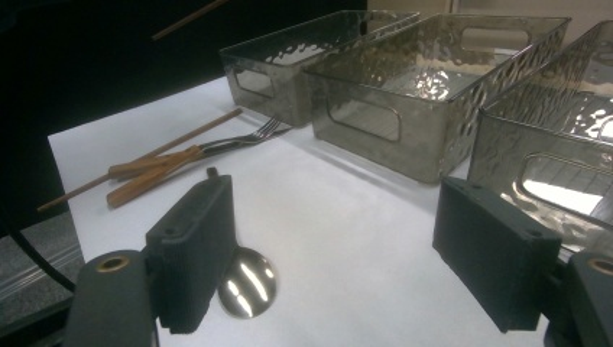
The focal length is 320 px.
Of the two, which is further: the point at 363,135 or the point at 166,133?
the point at 166,133

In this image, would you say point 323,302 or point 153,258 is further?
point 323,302

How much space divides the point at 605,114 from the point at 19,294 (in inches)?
59.49

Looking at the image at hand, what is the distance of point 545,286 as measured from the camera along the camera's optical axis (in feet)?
0.22

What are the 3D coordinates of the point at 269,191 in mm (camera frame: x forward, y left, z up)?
(287, 33, -16)

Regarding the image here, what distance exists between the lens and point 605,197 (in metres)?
0.17

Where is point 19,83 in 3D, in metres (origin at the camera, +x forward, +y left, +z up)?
(0.894, 0.820, 0.259)

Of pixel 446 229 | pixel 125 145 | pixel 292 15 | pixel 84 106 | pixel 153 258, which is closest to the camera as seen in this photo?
pixel 153 258

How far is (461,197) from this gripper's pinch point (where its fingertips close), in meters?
0.04

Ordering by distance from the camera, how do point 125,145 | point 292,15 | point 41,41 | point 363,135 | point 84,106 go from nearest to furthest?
point 363,135, point 125,145, point 41,41, point 84,106, point 292,15

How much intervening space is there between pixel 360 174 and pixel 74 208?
0.28 meters

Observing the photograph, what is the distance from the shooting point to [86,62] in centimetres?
93.5

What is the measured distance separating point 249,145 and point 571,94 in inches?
14.11

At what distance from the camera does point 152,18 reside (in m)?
0.96

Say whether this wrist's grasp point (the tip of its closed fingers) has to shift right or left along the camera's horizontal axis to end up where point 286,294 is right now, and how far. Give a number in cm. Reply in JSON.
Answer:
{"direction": "left", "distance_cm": 2.1}

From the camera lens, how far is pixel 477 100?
249 mm

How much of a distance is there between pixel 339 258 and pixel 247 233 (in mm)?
76

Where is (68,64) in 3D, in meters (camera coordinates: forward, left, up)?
(0.918, 0.699, 0.322)

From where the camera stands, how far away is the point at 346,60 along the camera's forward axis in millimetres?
349

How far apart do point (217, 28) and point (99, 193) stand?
3.049ft

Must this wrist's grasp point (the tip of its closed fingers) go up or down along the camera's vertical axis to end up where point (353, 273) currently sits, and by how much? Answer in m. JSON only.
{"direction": "down", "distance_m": 0.059}

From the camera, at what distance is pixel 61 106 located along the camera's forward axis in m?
0.96

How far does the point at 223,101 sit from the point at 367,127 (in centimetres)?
28.0

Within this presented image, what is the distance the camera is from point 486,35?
15.85 inches

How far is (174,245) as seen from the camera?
6.2 centimetres

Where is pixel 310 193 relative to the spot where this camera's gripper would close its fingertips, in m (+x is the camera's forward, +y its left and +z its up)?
(0.166, 0.005, -0.011)

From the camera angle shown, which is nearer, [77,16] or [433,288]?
[433,288]
